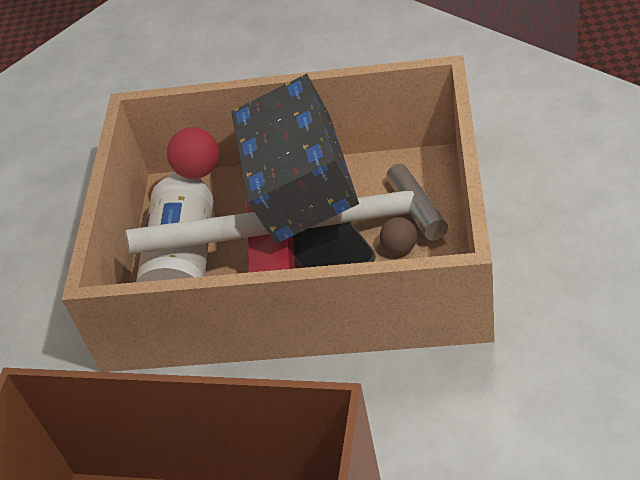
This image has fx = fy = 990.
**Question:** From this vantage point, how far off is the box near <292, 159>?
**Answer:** It's 97.4 centimeters away.

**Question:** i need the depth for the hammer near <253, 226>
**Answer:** I'd say 101.4 centimeters.

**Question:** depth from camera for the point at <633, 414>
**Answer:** The point at <633, 414> sits about 89.4 centimeters away.

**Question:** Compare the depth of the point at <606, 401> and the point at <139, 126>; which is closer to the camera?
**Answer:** Should be the point at <606, 401>.

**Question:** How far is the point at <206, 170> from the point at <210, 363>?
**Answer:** Approximately 21.2 centimeters.

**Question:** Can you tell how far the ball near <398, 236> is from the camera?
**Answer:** Roughly 102.9 centimeters from the viewpoint.

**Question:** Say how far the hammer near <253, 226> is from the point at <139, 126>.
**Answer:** Around 22.6 centimeters.

